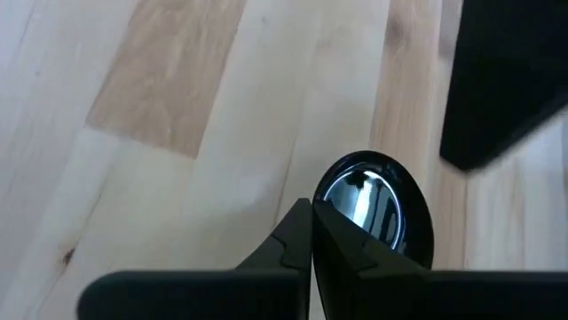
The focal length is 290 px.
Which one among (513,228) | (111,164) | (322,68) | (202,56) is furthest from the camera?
(513,228)

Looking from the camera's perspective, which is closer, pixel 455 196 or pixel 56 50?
pixel 56 50

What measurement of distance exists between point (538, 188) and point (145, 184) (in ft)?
0.844

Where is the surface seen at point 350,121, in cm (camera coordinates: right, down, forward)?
(3.8, -2.3, 16.3)

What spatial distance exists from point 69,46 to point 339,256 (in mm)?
138

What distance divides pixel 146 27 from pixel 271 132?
0.077 metres

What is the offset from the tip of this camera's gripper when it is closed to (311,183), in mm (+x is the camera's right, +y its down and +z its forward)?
(4, -7, 38)

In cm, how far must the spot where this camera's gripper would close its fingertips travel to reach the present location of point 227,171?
4.6

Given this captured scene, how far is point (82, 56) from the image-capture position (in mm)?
123

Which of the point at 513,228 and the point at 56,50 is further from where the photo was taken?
the point at 513,228

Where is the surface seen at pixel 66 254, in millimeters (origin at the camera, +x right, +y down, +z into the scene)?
(-82, 35, 108)

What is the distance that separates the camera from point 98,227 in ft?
0.371

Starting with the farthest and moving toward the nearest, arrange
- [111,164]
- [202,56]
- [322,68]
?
[322,68] → [202,56] → [111,164]

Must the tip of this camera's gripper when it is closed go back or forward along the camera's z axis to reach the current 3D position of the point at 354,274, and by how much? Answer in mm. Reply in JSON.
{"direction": "back", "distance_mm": 49}

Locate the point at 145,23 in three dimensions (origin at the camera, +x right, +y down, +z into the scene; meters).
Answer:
(-0.065, -0.065, 0.135)

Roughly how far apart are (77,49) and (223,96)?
0.064 metres

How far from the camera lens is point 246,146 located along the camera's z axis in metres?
0.140

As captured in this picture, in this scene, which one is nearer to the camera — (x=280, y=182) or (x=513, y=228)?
(x=280, y=182)

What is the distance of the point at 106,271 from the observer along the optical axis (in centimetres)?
11.1

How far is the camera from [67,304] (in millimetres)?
105

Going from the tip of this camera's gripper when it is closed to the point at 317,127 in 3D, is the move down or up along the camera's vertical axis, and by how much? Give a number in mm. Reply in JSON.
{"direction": "up", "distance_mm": 37}

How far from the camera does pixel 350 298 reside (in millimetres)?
64

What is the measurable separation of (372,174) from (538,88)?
0.070 meters

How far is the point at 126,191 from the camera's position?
11.9cm

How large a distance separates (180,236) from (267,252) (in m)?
0.070

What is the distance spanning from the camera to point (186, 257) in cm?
12.2

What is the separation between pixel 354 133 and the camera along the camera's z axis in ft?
0.532
